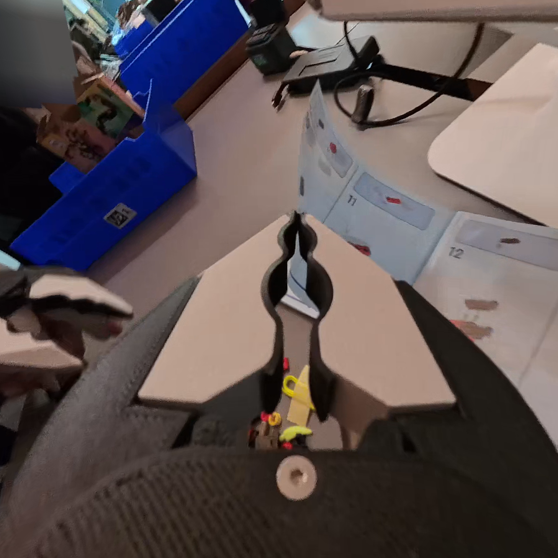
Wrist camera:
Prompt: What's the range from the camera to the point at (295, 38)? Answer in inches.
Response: 21.7

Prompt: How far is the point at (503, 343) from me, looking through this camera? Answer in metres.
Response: 0.163

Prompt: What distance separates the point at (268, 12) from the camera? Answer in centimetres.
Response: 47.6

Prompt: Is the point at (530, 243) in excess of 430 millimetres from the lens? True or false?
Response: false

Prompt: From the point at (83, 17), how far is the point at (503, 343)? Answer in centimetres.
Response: 574.8

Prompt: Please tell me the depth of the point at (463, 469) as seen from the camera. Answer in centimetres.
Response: 5.6

